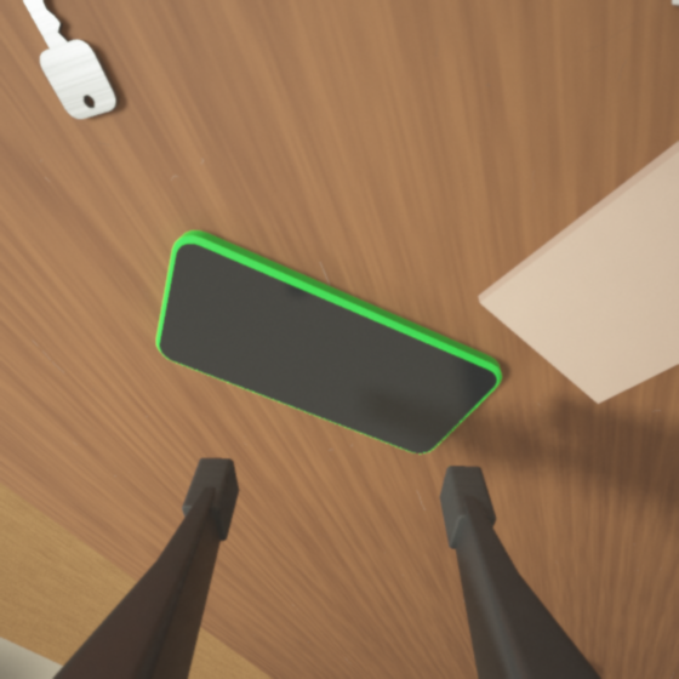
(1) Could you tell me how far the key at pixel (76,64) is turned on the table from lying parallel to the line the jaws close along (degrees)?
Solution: about 75 degrees
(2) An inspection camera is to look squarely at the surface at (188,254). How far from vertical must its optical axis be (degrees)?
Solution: about 0 degrees
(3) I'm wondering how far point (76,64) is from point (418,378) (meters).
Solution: about 0.162 m
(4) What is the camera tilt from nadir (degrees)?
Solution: about 39 degrees
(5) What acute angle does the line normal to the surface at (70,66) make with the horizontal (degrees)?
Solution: about 90 degrees
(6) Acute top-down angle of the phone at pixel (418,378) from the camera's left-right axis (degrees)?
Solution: about 23 degrees
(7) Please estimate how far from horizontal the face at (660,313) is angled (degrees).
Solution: about 0 degrees
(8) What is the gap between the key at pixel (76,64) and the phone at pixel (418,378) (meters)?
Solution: about 0.044 m
